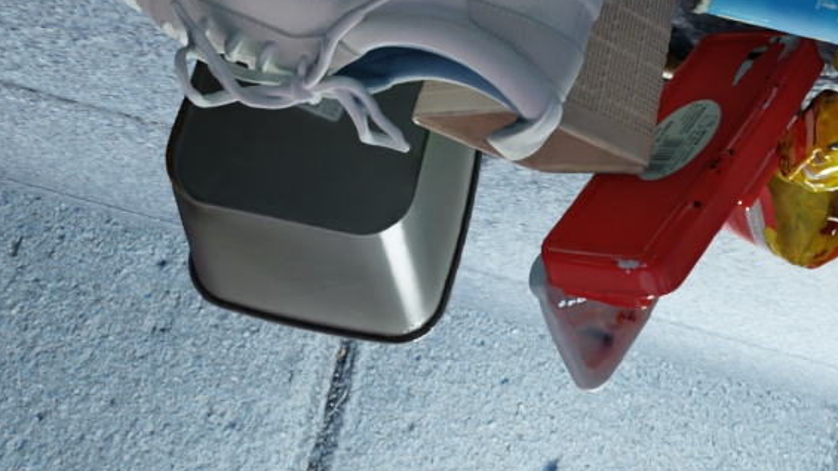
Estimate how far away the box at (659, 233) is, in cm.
70.0
